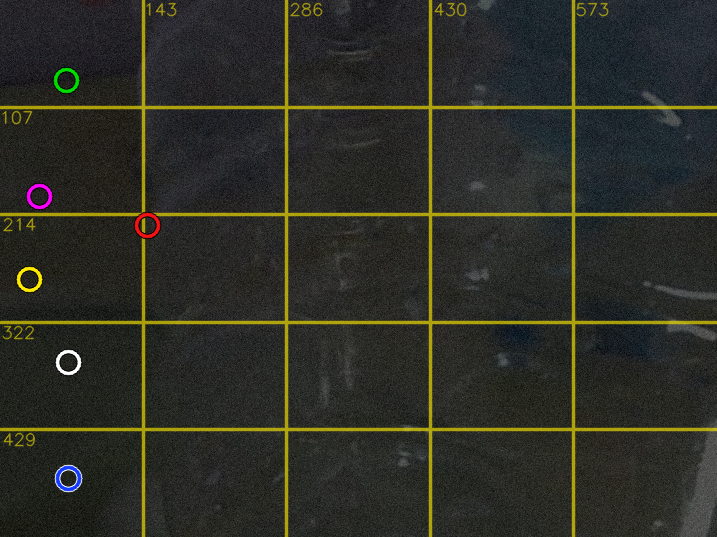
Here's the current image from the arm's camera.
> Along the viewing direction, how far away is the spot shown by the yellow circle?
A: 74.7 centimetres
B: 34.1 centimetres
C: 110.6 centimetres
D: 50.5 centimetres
D
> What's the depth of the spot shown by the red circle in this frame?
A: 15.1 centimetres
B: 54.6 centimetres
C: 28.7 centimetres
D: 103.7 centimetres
B
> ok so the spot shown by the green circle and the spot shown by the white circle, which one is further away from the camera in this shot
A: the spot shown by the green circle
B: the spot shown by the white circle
A
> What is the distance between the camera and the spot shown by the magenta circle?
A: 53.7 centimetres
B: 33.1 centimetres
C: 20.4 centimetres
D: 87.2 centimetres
A
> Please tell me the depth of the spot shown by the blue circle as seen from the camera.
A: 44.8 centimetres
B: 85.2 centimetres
A
